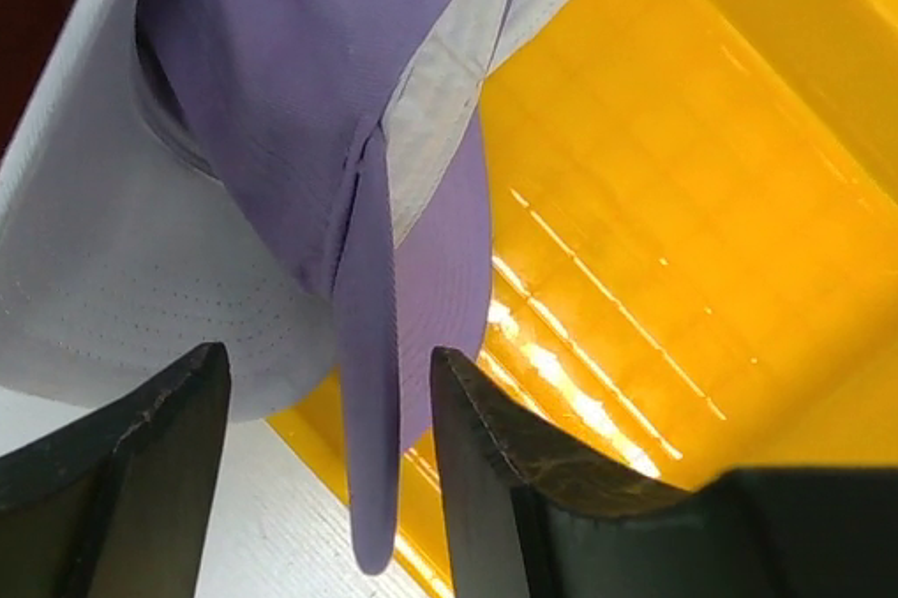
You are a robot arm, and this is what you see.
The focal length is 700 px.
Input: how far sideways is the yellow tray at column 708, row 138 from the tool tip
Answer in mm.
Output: 150 mm right.
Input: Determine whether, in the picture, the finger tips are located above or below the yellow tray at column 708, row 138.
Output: In the picture, the finger tips are below the yellow tray at column 708, row 138.
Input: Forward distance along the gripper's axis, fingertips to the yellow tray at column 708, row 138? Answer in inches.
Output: Something like 5.7 in.
